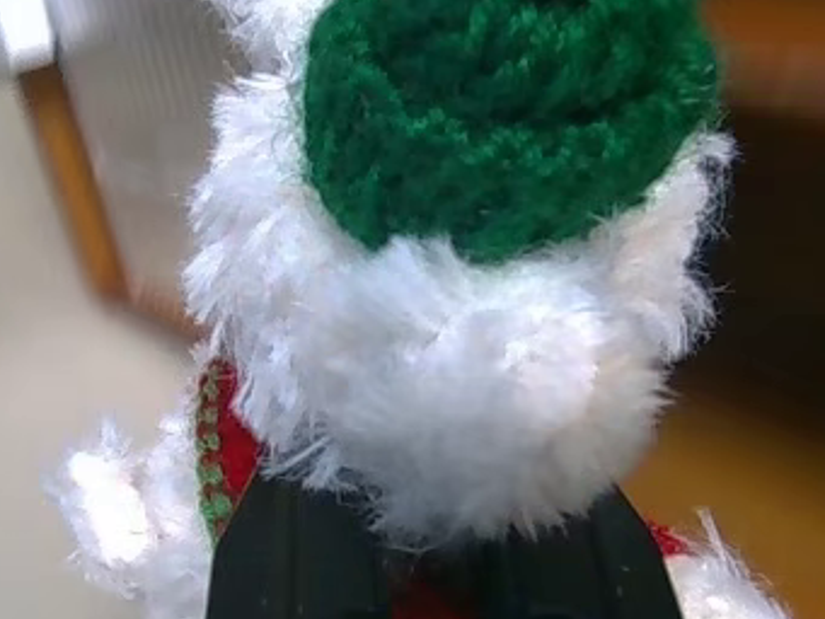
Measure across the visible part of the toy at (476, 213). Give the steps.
Physical size ≈ 4.5 cm
Edges: (214, 152), (694, 265)
Size in the image = √((694 - 214)² + (265 - 152)²) = 493 px
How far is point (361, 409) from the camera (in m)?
0.074
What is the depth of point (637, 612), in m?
0.072
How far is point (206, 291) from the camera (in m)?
0.093
